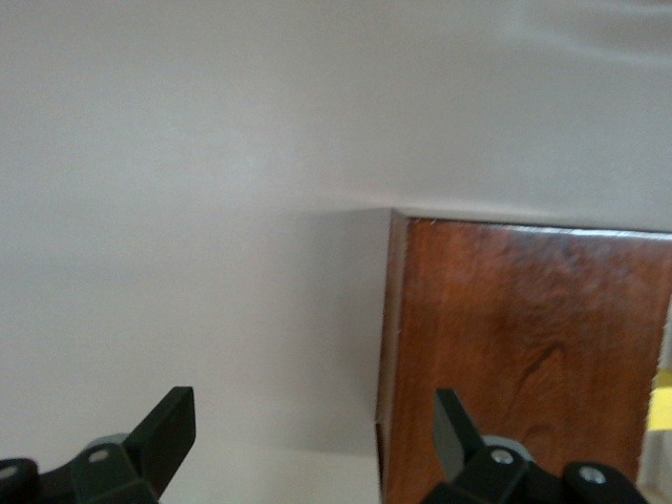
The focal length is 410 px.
How far away does the box @ 524,352 sit from the point where this was shot? Reply in plain English.
Answer: Its depth is about 15.8 inches.
how far away is point 309,205 from the camera in this shot
Reply in plain English.
Answer: About 23.7 inches from the camera.
How far are the box @ 524,352 and point 244,277 from each other? Reply in plain English.
Answer: 15.9 inches
How far does point 405,243 lie from the point of view of this shot? Reply in plain English.
Answer: Close to 15.5 inches.
What depth does the camera see point 260,330 at? Reply in plain English.
Answer: 25.1 inches from the camera.
Please give distance of point 579,211 from point 260,330. Reply in plain English.
Answer: roughly 19.9 inches
From where the camera is, is point 571,469 the more distant one compared to point 579,211? Yes or no?
Answer: no
